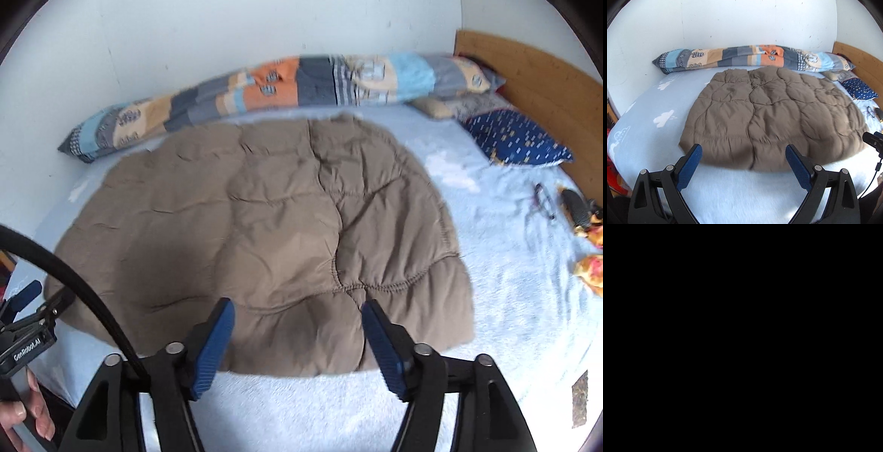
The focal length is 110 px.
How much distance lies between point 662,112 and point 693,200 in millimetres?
357

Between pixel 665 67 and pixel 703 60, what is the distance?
356 millimetres

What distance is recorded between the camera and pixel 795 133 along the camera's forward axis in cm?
16.4

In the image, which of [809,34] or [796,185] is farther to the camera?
[809,34]

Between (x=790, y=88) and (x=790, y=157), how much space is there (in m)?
0.206

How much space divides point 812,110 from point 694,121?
0.239 m

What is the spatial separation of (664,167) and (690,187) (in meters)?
0.088

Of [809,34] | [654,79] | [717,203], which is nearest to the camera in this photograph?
[717,203]

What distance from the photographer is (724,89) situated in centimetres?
27.4

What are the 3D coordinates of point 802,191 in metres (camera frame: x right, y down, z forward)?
(0.119, 0.162, 0.154)

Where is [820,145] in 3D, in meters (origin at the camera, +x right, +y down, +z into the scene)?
(0.137, 0.059, 0.152)

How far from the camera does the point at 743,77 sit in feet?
1.055

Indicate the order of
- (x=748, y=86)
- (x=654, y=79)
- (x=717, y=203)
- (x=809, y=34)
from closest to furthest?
(x=717, y=203) → (x=748, y=86) → (x=654, y=79) → (x=809, y=34)

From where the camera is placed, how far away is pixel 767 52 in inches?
28.04

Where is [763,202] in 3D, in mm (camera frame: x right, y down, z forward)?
(35, 171, 147)

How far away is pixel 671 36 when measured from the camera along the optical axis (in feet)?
2.410

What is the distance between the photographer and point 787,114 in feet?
0.625

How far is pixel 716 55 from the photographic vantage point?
0.712 m

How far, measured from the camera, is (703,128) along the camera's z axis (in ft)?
0.578

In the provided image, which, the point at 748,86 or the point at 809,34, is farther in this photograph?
the point at 809,34

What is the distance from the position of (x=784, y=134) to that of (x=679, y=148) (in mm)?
249

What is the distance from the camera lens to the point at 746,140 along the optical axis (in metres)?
0.164

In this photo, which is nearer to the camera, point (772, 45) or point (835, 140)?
point (835, 140)
